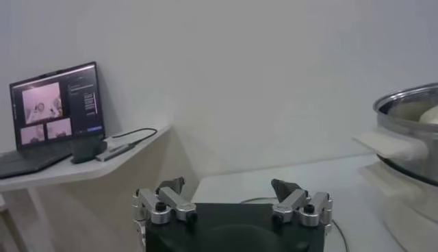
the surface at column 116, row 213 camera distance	886 millimeters
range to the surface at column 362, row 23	592 millimeters
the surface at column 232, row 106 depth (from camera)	704 millimeters
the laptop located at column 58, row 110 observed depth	766 millimeters
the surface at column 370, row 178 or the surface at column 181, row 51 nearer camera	The surface at column 370, row 178
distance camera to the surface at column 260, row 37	645 millimeters
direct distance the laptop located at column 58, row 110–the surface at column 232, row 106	594 millimeters
